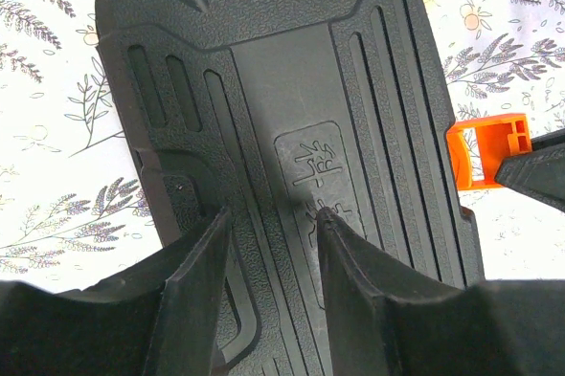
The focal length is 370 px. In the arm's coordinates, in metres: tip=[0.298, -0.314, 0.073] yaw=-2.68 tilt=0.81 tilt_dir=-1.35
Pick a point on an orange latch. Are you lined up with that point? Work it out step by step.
Orange latch: at (503, 135)
Where the gripper would land, going straight down: (270, 215)
Gap right in the image ≈ 0.119 m
Gap up in the image ≈ 0.033 m
Image right, in the arm's axes = (cos(yaw), sin(yaw)) = (cos(-2.68), sin(-2.68)) = (-0.895, -0.445)
Image up, in the arm's axes = (-sin(yaw), cos(yaw)) = (0.445, -0.895)
Move = gap right × image right + gap up × image up = 0.119 × (-0.895, -0.445) + 0.033 × (0.445, -0.895) = (-0.092, -0.082) m
Target = tip + move = (0.298, -0.314) + (-0.092, -0.082) = (0.206, -0.396) m
Length of the move = √((-0.092)² + (-0.082)²) = 0.123 m
Lined up (within 0.02 m)? 0.123 ≥ 0.02, so no
